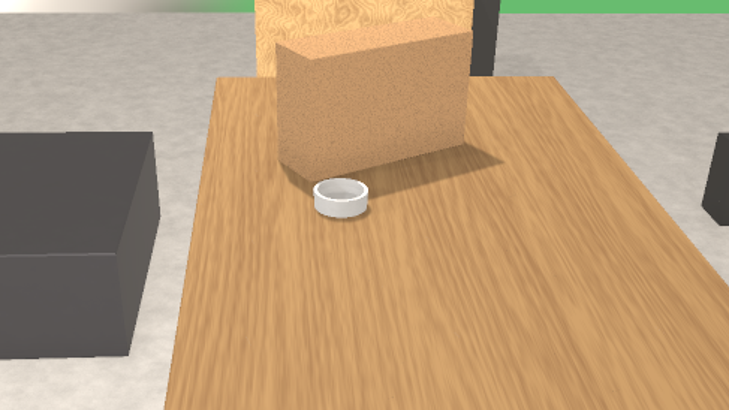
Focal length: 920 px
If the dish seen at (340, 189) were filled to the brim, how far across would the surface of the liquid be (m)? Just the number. 0.054
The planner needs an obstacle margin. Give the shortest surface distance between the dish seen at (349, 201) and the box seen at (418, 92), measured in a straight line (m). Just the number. 0.040
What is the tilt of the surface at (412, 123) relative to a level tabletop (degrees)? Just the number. 90
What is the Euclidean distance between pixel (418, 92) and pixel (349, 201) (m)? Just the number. 0.206
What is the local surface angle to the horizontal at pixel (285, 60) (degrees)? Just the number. 90
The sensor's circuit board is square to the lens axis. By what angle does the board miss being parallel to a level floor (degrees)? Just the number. 64
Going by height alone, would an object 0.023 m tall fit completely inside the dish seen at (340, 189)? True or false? False
